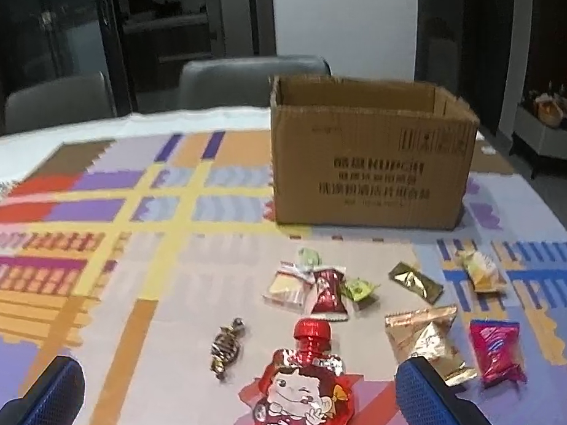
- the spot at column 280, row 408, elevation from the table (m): 0.02
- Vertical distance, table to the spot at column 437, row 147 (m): 0.12
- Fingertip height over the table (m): 0.17
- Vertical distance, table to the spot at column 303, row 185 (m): 0.06
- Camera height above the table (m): 0.28
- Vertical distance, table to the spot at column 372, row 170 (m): 0.09
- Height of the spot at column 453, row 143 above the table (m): 0.13
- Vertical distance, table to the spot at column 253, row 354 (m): 0.00
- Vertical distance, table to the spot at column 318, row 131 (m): 0.13
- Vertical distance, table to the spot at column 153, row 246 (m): 0.00
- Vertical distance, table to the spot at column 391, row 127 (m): 0.14
